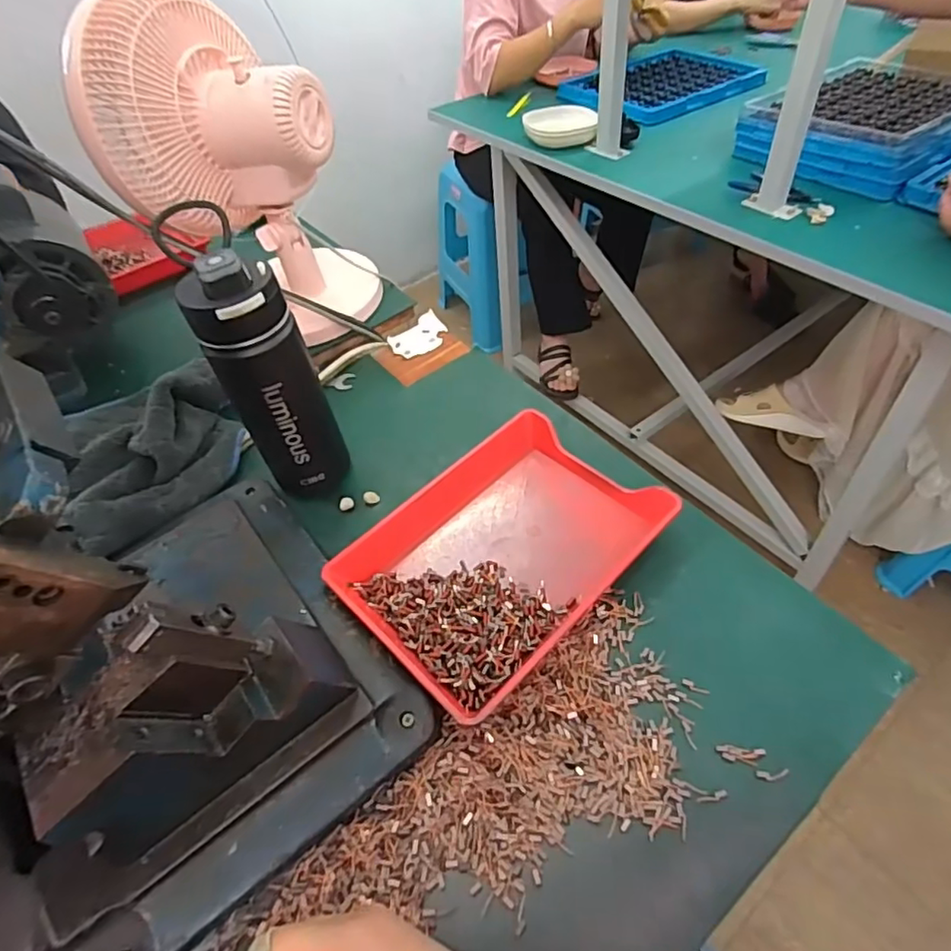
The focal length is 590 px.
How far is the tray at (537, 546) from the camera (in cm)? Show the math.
Opposite edges: (443, 710), (665, 488)
Actual span ~ 25.7 cm
Span in pixels = sqrt((665 - 443)**2 + (710 - 488)**2) = 314 px
Distance = focal length * actual span / span in pixels = 590 * 25.7 / 314 = 48.3 cm
